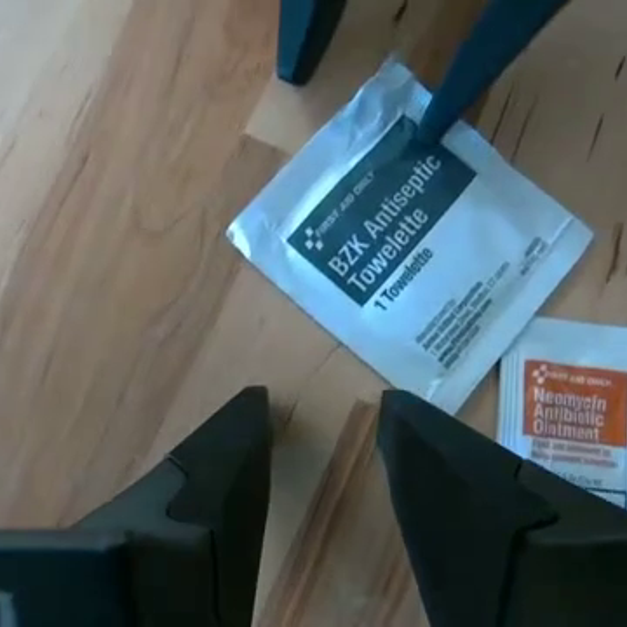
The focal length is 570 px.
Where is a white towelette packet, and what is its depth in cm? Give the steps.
Pixel: (420, 244)
Edges: (305, 145), (520, 334)
Size in the image = sqrt((520 - 305)^2 + (334 - 145)^2) = 286 px
Real size ≈ 5.6 cm
Depth = focal length * real size / size in the image = 570 * 5.6 / 286 = 11.2 cm
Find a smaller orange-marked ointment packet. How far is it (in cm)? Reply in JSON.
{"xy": [579, 410], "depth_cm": 10.7}
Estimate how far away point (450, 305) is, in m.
0.109
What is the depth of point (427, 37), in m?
0.116
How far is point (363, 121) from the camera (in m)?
0.113
